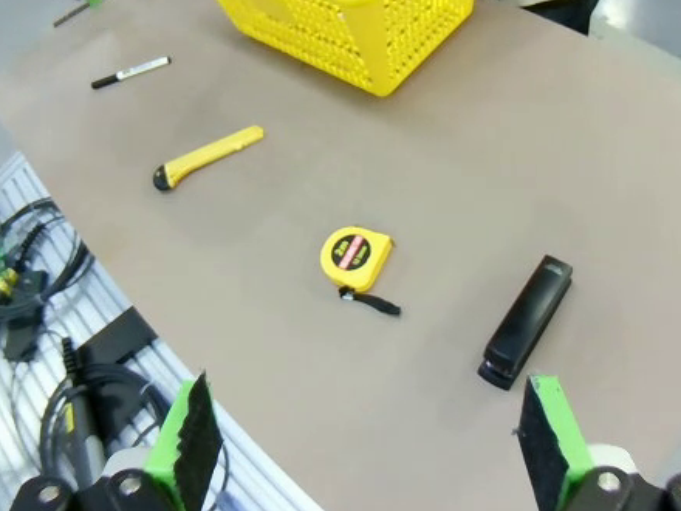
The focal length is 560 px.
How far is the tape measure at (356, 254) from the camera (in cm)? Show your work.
Physical size ≈ 7.5 cm
Edge pixels: (353, 226), (362, 303)
Size in pixels = √((362 - 353)² + (303 - 226)²) = 78 px
Distance from the camera = focal length × physical size / size in pixels = 560 × 7.5 / 78 = 53.8 cm
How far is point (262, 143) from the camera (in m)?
0.65
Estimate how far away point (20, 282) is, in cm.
79.1
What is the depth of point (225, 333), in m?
0.54
